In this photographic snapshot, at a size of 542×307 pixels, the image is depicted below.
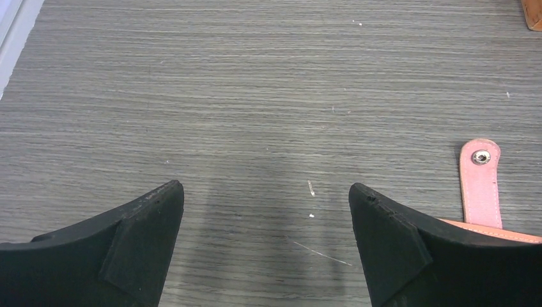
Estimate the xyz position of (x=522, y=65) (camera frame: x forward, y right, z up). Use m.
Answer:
(0.203, 0.187, 0.067)

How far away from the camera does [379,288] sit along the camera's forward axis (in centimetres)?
10.9

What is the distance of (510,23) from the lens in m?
0.22

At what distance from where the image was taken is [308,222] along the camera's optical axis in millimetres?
172

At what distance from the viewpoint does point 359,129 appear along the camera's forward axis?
192 mm

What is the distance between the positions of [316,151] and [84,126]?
173 millimetres

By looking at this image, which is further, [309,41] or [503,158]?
[309,41]

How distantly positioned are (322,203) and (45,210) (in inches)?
7.28

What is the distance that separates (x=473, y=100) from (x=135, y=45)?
0.27 metres

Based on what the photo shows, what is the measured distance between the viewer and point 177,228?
0.14m

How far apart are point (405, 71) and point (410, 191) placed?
3.65 inches

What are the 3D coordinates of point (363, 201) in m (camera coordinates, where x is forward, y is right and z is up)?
(0.126, 0.043, -0.021)

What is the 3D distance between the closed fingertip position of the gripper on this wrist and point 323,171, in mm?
51

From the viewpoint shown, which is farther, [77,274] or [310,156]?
[310,156]

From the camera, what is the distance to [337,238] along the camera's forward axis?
0.17 meters

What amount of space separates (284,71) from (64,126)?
6.78 inches

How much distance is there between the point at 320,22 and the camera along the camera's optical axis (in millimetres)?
227

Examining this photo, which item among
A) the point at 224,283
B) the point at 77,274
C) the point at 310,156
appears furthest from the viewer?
the point at 310,156

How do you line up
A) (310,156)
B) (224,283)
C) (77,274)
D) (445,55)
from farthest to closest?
(445,55) > (310,156) > (224,283) > (77,274)

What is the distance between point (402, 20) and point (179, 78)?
18.6 cm

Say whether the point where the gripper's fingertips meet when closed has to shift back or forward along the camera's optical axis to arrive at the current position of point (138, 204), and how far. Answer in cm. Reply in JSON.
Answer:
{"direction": "back", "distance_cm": 4.0}

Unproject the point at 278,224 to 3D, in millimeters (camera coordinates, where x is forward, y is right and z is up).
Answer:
(173, 5, -43)

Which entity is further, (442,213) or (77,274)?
(442,213)

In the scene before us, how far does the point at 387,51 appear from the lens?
0.21 meters

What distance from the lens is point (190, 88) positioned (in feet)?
0.69

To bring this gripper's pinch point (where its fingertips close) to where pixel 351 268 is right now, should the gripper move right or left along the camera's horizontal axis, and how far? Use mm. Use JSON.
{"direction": "right", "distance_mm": 50}

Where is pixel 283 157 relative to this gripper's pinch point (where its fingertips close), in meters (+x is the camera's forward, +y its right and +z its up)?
(0.039, 0.011, 0.016)
